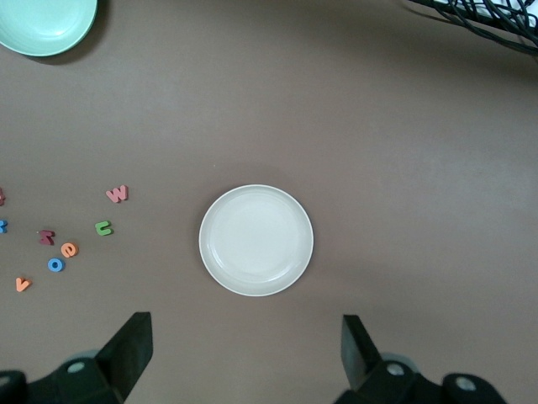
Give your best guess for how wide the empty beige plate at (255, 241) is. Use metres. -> Maybe 0.201 m.
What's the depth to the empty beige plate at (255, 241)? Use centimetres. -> The camera is 58.5 cm from the empty beige plate at (255, 241).
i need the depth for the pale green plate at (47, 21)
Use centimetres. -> Depth: 53.9 cm.
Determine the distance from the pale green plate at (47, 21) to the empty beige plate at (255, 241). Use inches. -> My estimate is 20.1 in.
